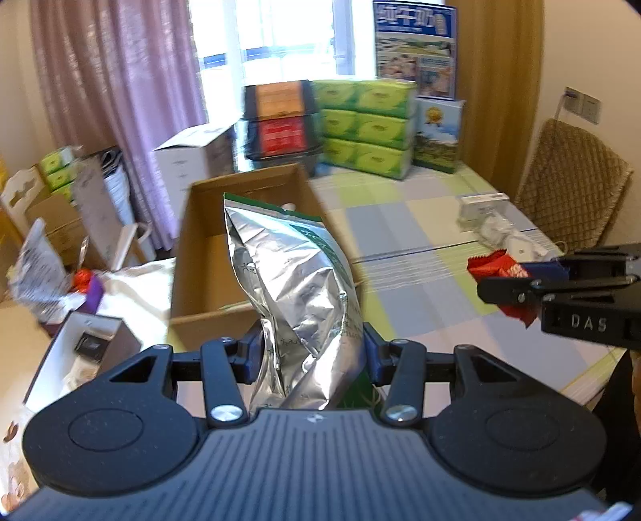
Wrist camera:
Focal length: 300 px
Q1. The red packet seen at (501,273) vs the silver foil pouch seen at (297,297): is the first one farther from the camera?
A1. yes

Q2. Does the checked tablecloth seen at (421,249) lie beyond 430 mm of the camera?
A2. yes

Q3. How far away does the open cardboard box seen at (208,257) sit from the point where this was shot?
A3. That's 54.5 cm.

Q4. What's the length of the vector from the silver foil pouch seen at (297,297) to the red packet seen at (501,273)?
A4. I get 13.9 cm.

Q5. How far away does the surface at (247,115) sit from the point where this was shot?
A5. It's 64.6 cm away.

